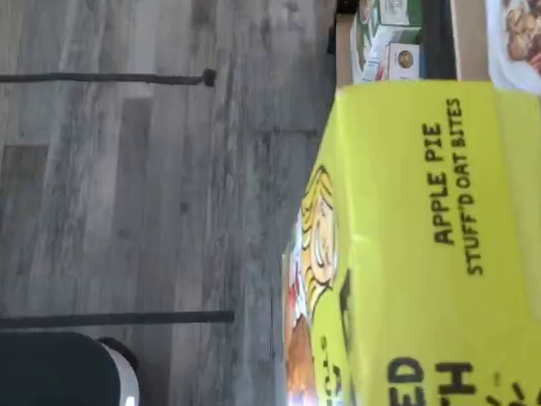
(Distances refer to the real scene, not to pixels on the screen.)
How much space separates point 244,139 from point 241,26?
0.828 ft

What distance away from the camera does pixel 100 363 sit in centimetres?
66.7

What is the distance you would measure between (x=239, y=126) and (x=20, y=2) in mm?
530

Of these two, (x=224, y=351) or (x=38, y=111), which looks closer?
(x=224, y=351)

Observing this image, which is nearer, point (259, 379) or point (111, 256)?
point (259, 379)

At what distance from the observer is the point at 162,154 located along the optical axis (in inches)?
44.62

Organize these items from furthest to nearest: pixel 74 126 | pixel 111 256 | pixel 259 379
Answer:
pixel 74 126, pixel 111 256, pixel 259 379

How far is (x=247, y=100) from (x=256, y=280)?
35.6 centimetres

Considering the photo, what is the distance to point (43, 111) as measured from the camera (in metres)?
1.167

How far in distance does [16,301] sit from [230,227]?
38.2 centimetres

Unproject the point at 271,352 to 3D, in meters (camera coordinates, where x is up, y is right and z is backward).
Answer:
(-0.249, 0.002, -1.002)

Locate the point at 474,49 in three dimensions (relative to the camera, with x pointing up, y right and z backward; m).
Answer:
(0.088, 0.118, -0.354)

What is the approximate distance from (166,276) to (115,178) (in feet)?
0.694

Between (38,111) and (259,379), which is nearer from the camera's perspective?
(259,379)

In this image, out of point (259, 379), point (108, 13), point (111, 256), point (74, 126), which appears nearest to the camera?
point (259, 379)

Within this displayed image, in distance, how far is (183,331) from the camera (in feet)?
3.326

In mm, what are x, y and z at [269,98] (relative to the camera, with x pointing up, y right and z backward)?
(200, -2, -1176)

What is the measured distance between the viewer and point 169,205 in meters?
1.096

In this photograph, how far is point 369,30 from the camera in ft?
3.100

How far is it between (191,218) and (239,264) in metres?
0.123

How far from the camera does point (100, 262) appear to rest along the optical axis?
1.056 meters

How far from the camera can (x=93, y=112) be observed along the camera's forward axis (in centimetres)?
116.7

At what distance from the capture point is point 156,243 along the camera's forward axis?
107.0cm
